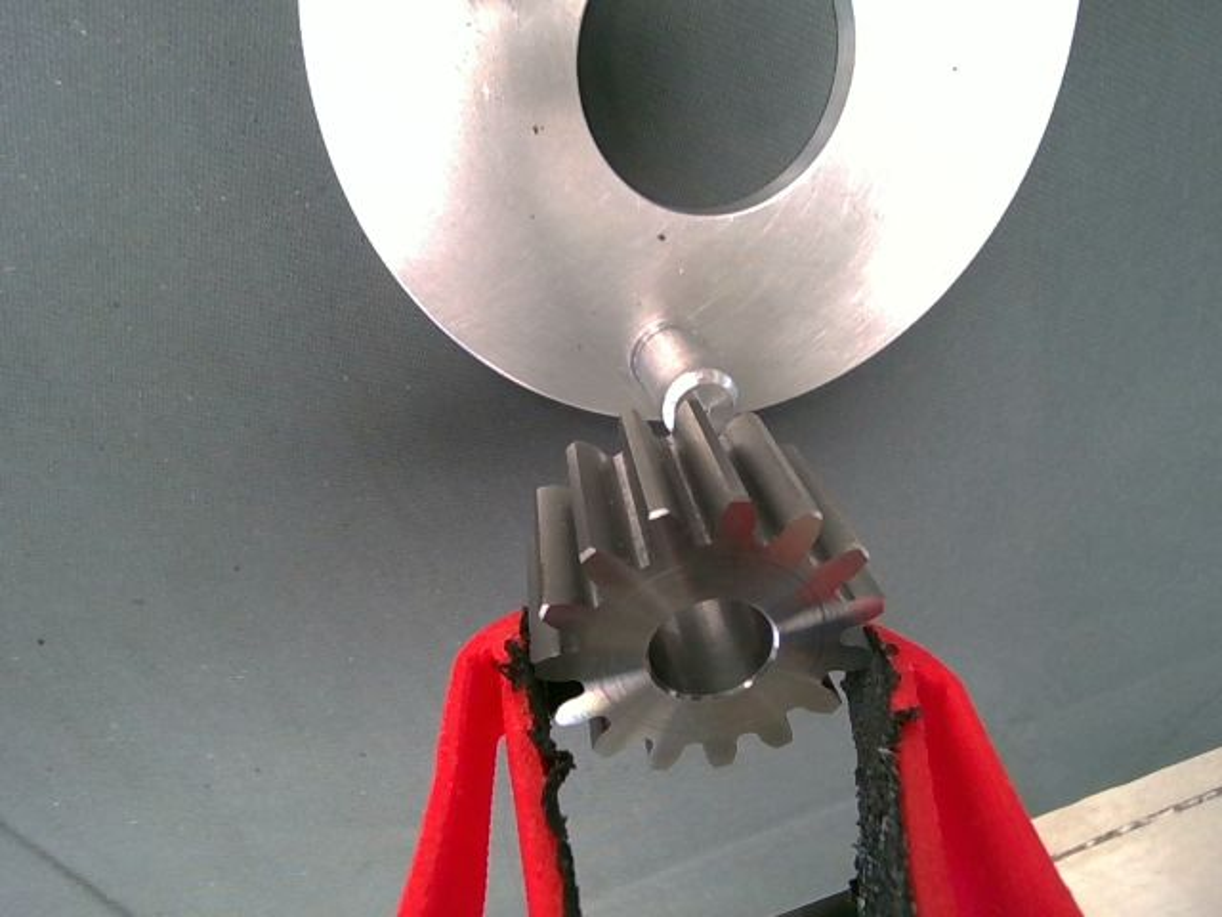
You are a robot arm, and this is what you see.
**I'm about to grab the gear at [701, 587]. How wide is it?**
38 mm

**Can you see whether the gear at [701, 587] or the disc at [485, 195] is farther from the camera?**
the disc

